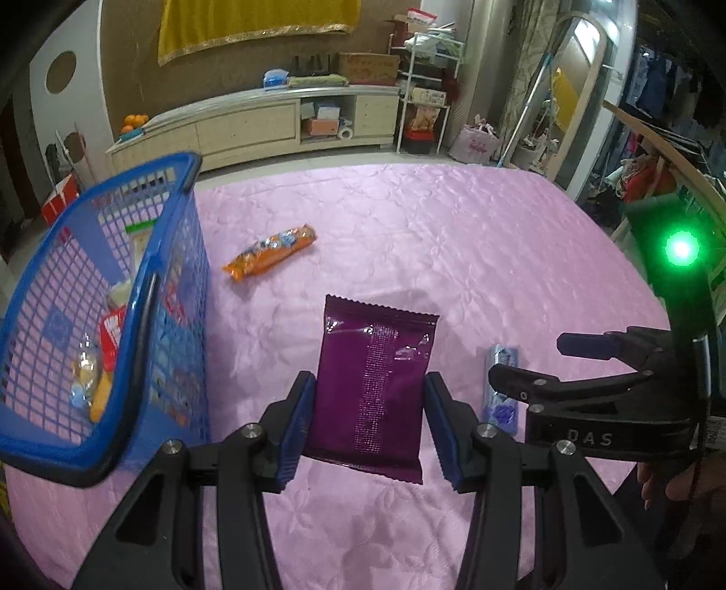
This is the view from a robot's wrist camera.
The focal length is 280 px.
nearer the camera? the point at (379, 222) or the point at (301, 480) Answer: point at (301, 480)
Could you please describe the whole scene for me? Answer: A dark gripper is in the foreground over a pink quilted surface, with a shiny purple packet between its fingers. A blue mesh basket holding assorted items stands on the left, an orange wrapped item lies nearby, and a second dark gripper with a green light is on the right. Behind them are a low cream cabinet, a white shelf rack and a yellow cloth hanging at the top.
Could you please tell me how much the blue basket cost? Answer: I can't tell from the photo how much the blue basket cost.
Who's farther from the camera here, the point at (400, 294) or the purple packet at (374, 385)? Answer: point at (400, 294)
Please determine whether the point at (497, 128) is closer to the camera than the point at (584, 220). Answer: No.
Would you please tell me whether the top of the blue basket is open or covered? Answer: It is open.
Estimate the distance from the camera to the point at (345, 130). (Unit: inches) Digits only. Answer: 54.2
